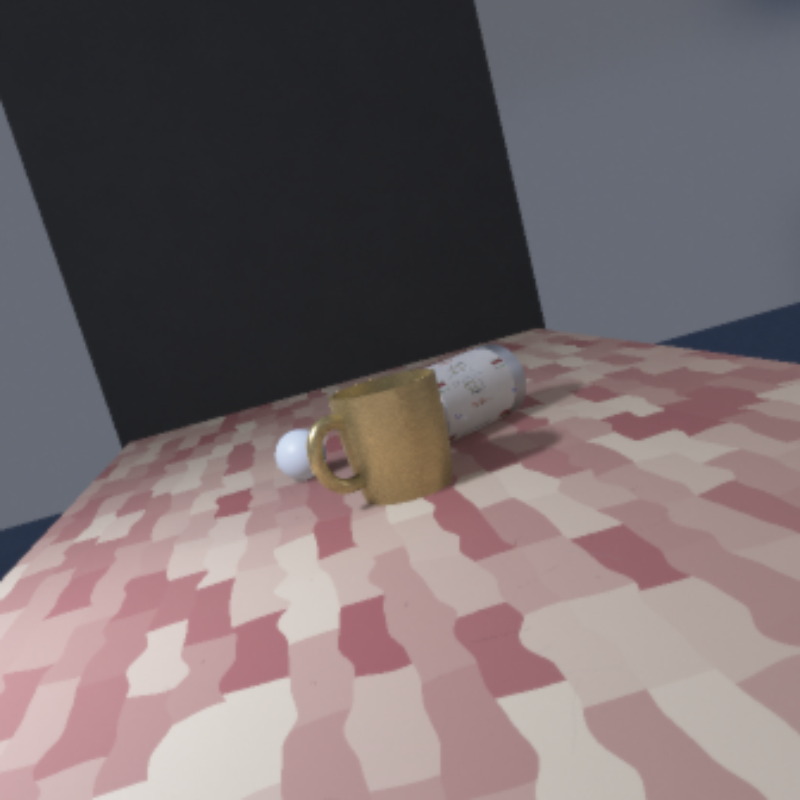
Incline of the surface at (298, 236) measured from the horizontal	90 degrees
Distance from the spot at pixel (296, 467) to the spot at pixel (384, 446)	151 mm
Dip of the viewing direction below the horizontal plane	9 degrees
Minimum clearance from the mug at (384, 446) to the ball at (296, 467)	84 mm
